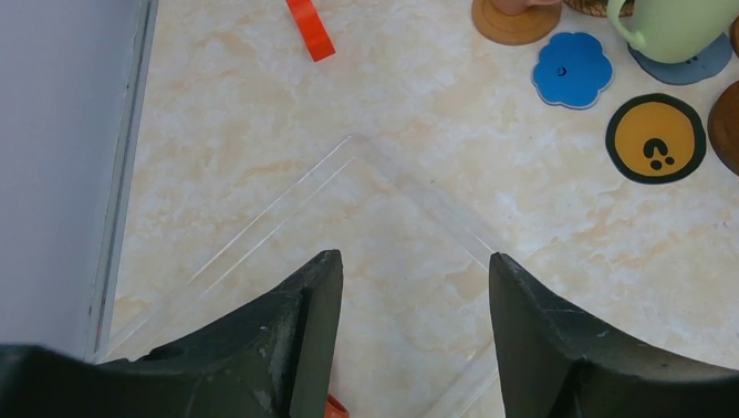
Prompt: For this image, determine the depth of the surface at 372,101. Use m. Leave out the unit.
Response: 0.476

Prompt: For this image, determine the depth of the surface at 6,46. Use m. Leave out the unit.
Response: 0.457

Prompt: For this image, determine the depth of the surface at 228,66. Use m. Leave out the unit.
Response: 0.533

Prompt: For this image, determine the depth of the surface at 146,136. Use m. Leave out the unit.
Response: 0.522

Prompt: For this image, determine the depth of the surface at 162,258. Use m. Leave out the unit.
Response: 0.464

